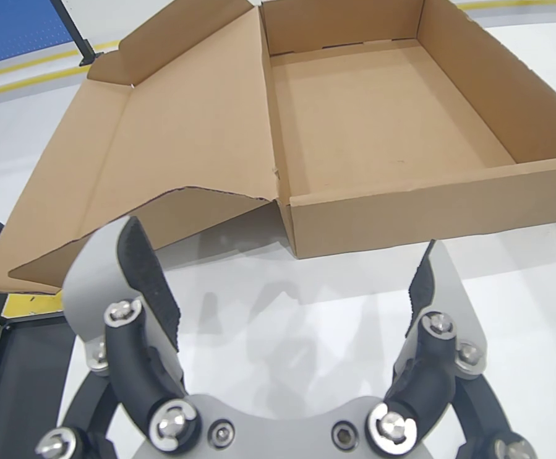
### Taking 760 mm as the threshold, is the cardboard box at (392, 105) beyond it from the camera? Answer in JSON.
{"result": false}

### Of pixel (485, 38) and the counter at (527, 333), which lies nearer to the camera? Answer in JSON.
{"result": "counter at (527, 333)"}

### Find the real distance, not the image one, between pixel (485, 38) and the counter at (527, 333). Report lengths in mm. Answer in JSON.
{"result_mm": 267}

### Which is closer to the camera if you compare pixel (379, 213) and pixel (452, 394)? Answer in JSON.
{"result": "pixel (452, 394)"}

